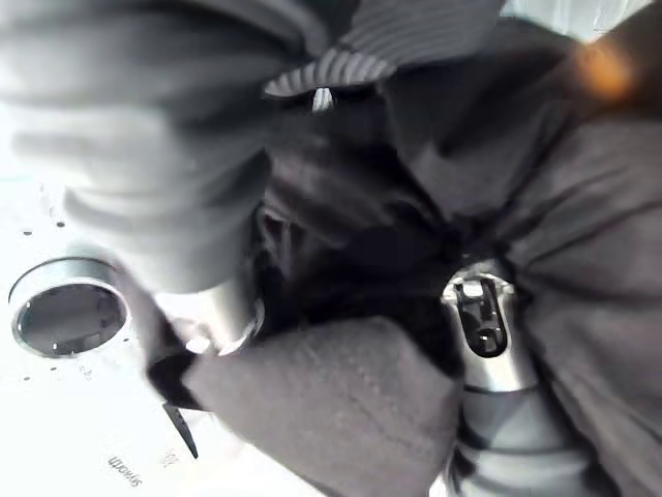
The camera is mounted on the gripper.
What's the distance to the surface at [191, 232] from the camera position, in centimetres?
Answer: Around 9.8 centimetres.
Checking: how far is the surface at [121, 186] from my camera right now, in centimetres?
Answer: Approximately 8.2 centimetres.
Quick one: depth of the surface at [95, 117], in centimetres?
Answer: Somewhere near 6.9 centimetres.
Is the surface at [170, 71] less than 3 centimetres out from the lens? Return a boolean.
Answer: False
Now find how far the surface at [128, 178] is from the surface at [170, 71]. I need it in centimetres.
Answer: Just about 2.8 centimetres.
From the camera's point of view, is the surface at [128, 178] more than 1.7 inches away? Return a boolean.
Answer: True
